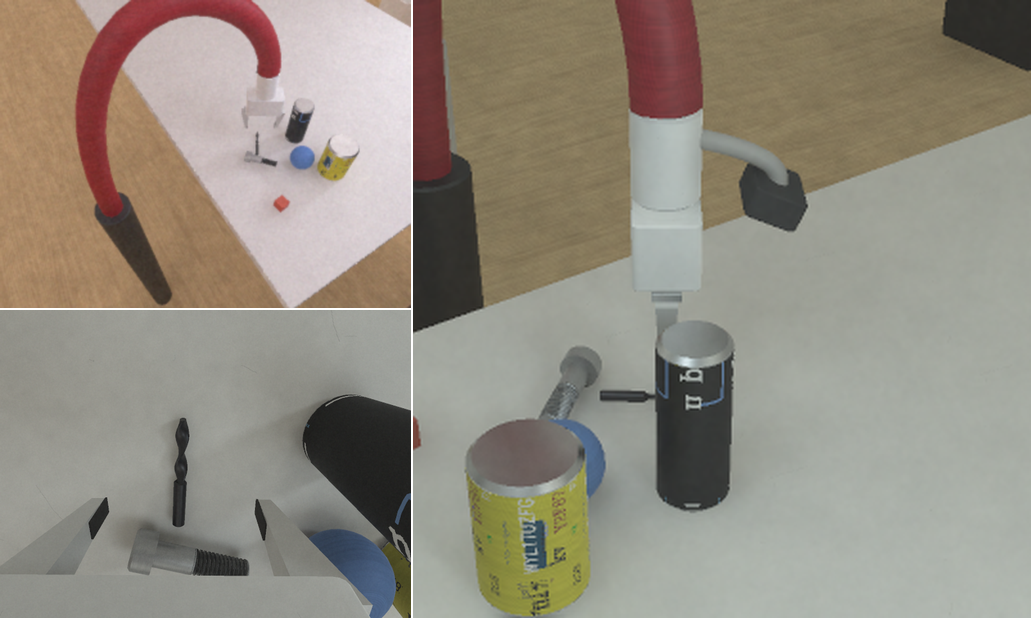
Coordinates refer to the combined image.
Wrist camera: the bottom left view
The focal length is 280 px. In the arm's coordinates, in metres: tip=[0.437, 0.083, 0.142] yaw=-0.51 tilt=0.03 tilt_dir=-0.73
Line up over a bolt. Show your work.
Bolt: pixel (180, 558)
Spot straight below the gripper: (186, 459)
Offset right in the image ≈ -0.004 m
Offset up in the image ≈ -0.067 m
Image right, in the arm's axes = (cos(yaw), sin(yaw)) = (cos(-0.51), sin(-0.51)) = (0.873, -0.488)
Image up, in the arm's axes = (-sin(yaw), cos(yaw)) = (0.488, 0.873)
Move = offset right * image right + offset up * image up = -0.004 * (0.873, -0.488) + (-0.067) * (0.488, 0.873) = (-0.036, -0.057) m
New position = tip + move = (0.437, 0.083) + (-0.036, -0.057) = (0.401, 0.026) m
Distance to move = sqrt((-0.036)^2 + (-0.057)^2) = 0.067 m
Lined up before moving (within 0.02 m)? 0.067 >= 0.02, so no
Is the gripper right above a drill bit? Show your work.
Drill bit: pixel (180, 475)
Spot straight below the gripper: (186, 459)
Offset right in the image ≈ -0.003 m
Offset up in the image ≈ -0.009 m
Image right, in the arm's axes = (cos(yaw), sin(yaw)) = (cos(-0.51), sin(-0.51)) = (0.873, -0.488)
Image up, in the arm's axes = (-sin(yaw), cos(yaw)) = (0.488, 0.873)
Move = offset right * image right + offset up * image up = -0.003 * (0.873, -0.488) + (-0.009) * (0.488, 0.873) = (-0.007, -0.006) m
New position = tip + move = (0.437, 0.083) + (-0.007, -0.006) = (0.430, 0.077) m
Distance to move = sqrt((-0.007)^2 + (-0.006)^2) = 0.009 m
Lined up (within 0.02 m)? 0.009 < 0.02, so yes
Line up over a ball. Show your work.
Ball: pixel (360, 566)
Spot straight below the gripper: (186, 459)
Offset right in the image ≈ 0.107 m
Offset up in the image ≈ -0.049 m
Image right, in the arm's axes = (cos(yaw), sin(yaw)) = (cos(-0.51), sin(-0.51)) = (0.873, -0.488)
Image up, in the arm's axes = (-sin(yaw), cos(yaw)) = (0.488, 0.873)
Move = offset right * image right + offset up * image up = 0.107 * (0.873, -0.488) + (-0.049) * (0.488, 0.873) = (0.069, -0.095) m
New position = tip + move = (0.437, 0.083) + (0.069, -0.095) = (0.506, -0.012) m
Distance to move = sqrt(0.069^2 + (-0.095)^2) = 0.117 m
Lined up before moving (within 0.02 m)? 0.117 >= 0.02, so no
